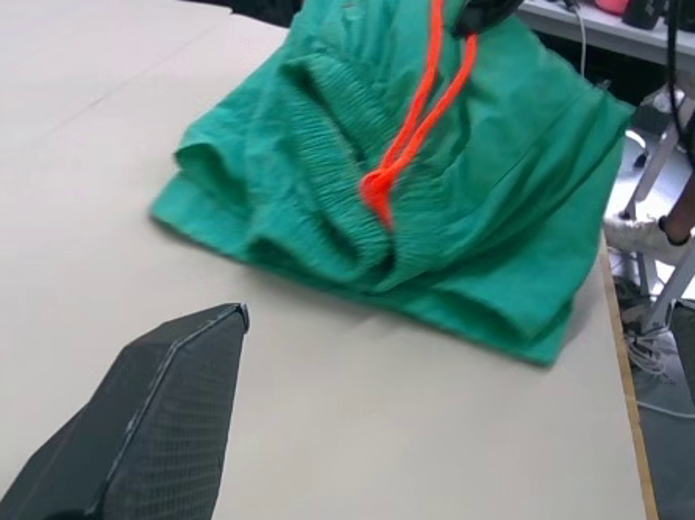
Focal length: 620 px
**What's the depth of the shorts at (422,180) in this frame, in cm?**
32.6

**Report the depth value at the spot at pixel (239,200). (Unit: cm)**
35.2

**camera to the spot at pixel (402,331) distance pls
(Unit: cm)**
29.8

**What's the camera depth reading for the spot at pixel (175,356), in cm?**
7.4

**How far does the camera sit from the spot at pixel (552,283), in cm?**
32.8

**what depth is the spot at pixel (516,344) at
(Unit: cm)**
30.4

